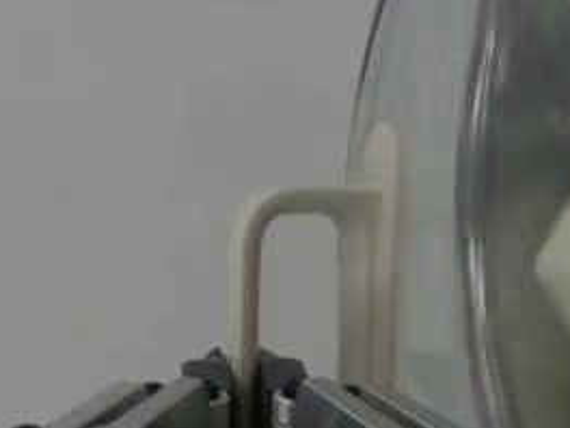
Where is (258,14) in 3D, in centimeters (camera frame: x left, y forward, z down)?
(2.1, 52.2, -14.8)

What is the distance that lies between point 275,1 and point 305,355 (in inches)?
10.17

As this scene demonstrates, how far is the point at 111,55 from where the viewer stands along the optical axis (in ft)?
1.667

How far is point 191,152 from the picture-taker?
513 mm

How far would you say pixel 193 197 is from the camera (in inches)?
20.09

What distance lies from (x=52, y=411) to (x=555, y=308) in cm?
34.4

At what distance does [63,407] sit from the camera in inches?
19.20

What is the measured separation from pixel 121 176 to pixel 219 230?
80 millimetres

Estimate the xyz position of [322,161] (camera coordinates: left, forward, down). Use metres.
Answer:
(-0.026, 0.524, -0.039)

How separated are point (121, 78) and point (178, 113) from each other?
0.159ft

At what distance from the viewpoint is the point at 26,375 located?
486mm

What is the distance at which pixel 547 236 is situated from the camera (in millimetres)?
307

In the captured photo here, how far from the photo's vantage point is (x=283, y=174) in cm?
51.9

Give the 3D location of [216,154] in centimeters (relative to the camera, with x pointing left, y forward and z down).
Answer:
(5.1, 51.5, -4.3)

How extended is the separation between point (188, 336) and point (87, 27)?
236 mm

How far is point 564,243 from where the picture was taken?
0.954 ft

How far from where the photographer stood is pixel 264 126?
1.708 feet

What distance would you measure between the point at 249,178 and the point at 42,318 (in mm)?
178
